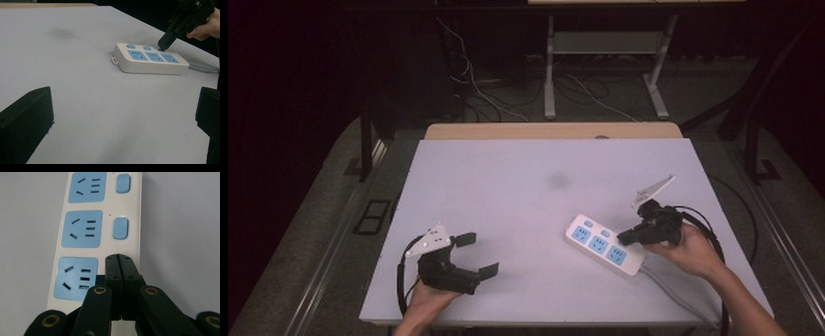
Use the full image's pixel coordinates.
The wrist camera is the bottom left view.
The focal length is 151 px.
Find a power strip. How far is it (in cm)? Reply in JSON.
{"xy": [83, 231], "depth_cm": 12.7}
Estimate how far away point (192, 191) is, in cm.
14.6
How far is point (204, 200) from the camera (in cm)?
14.1
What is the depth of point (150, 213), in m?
0.150
